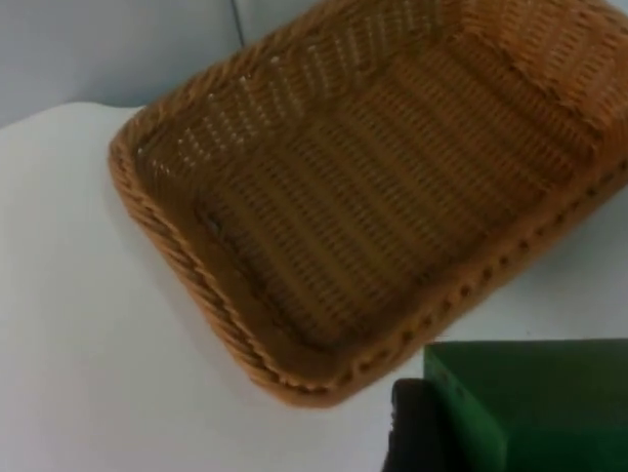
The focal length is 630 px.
1. Who is nearer to the camera, the green cube located at <543, 414> or the basket located at <381, 188>?
the green cube
2. Let me know the depth of the worktop located at <82, 330>.
365 millimeters
3. Between the basket located at <381, 188> and the worktop located at <82, 330>, what's the distance?
194 millimeters
4. Which is closer to where the photo was taken from, pixel <160, 402> or pixel <8, 91>?
pixel <160, 402>
5. Any idea how far the green cube located at <543, 414> is from pixel <528, 337>?
284 millimeters
